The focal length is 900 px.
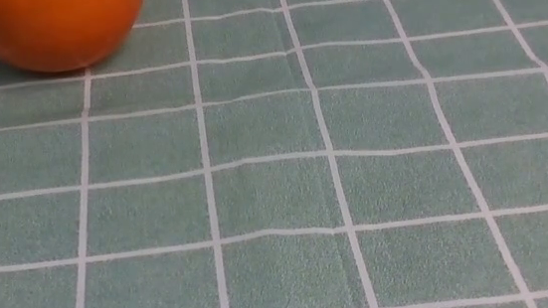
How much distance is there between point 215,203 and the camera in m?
0.331

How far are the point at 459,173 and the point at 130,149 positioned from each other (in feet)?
0.416

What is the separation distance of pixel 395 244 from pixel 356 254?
0.014m

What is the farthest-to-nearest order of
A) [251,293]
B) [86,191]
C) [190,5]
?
1. [190,5]
2. [86,191]
3. [251,293]

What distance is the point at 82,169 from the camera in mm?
350

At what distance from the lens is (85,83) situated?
396 mm

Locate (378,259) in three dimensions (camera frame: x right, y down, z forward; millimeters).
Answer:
(35, 36, 306)

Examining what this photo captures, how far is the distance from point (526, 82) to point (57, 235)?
0.199 meters

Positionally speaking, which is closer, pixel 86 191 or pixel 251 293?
pixel 251 293

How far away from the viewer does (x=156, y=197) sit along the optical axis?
0.336m

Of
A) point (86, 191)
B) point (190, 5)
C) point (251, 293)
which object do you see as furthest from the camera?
point (190, 5)

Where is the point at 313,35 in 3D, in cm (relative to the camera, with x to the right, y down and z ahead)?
(1.8, -5.4, 41.8)

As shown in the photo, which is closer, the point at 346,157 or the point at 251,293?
the point at 251,293

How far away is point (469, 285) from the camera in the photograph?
296mm

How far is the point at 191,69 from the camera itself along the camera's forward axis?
0.402 m

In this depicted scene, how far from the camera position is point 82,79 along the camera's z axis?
397 mm

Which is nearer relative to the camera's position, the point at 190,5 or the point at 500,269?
the point at 500,269

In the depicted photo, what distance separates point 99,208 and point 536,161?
6.36 inches

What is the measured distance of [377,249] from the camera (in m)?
0.310

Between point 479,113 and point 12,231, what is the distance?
18.7 centimetres

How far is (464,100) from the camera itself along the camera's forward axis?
0.374 m

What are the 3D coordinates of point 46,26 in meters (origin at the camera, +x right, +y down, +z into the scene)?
(-0.094, -0.053, 0.369)

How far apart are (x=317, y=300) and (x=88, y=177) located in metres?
0.108
